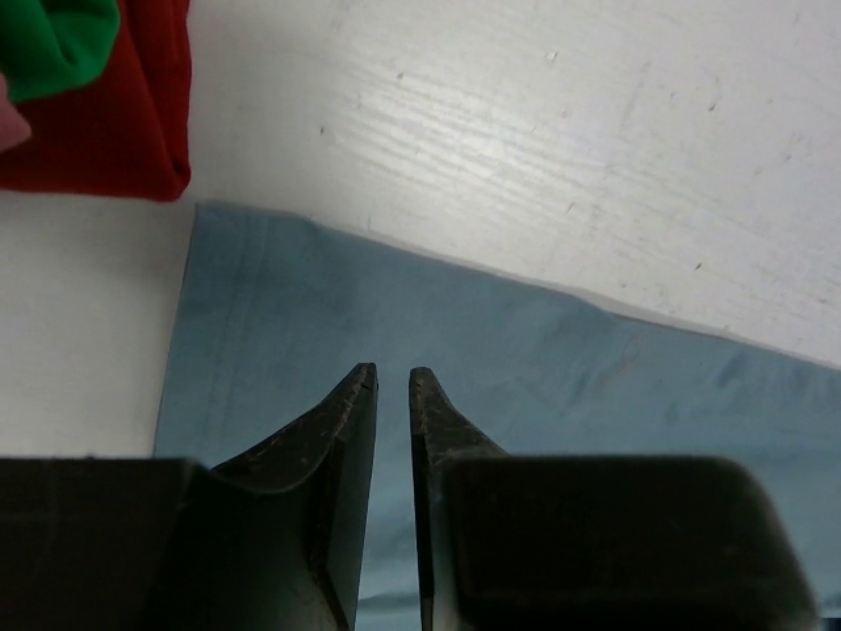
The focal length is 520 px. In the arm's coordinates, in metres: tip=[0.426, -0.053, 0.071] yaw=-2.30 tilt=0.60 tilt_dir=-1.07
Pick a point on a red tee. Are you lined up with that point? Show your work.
Red tee: pixel (118, 132)
Where the gripper would land if it went straight down: (367, 321)
Error right in the picture ≈ -0.065 m
Error up in the picture ≈ 0.068 m
Picture right, in the arm's axes = (cos(yaw), sin(yaw)) = (cos(-2.30), sin(-2.30)) = (-0.666, -0.746)
Picture up, in the arm's axes = (-sin(yaw), cos(yaw)) = (0.746, -0.666)
Move = error right · picture right + error up · picture up = -0.065 · (-0.666, -0.746) + 0.068 · (0.746, -0.666) = (0.094, 0.003) m
New position = tip + move = (0.426, -0.053) + (0.094, 0.003) = (0.520, -0.050) m
Length of the move = √(0.094² + 0.003²) = 0.094 m
Lined up (within 0.02 m)? 0.094 ≥ 0.02, so no
